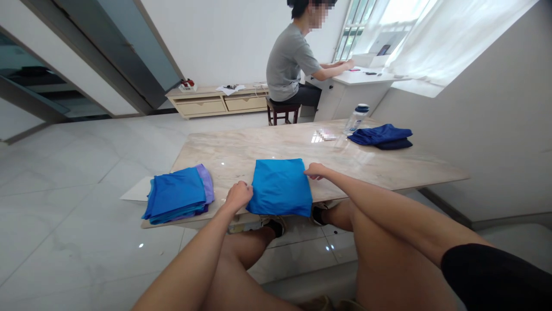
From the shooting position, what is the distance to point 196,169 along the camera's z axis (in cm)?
56.8

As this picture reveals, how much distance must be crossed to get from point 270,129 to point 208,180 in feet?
1.87

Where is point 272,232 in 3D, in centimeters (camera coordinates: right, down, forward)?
(-0.7, 44.2, 58.6)

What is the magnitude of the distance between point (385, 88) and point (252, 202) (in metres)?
1.36

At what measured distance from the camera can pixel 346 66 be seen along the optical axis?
994 mm

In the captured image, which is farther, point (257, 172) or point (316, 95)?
point (316, 95)

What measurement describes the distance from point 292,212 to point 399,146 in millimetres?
747

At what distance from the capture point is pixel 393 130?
740 mm

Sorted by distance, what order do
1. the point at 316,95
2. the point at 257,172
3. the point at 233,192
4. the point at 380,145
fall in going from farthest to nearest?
the point at 316,95
the point at 380,145
the point at 257,172
the point at 233,192

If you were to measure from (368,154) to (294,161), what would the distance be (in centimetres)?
39.6

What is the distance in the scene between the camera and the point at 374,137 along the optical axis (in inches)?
28.74

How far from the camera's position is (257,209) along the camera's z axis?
462mm

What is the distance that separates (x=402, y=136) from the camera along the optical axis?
2.359 ft

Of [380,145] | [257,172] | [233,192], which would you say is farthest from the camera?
[380,145]

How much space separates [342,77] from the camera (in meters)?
0.97

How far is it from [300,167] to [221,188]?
1.199ft

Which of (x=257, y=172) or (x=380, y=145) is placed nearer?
(x=257, y=172)

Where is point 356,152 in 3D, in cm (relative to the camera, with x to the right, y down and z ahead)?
(43.8, -2.6, 71.0)

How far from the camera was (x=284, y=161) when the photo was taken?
2.115 ft

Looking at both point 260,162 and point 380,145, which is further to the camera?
point 380,145

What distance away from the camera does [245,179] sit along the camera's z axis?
1.952 feet

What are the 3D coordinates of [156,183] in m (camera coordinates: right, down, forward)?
(-0.437, 0.134, 0.502)

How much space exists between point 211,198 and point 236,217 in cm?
35.7
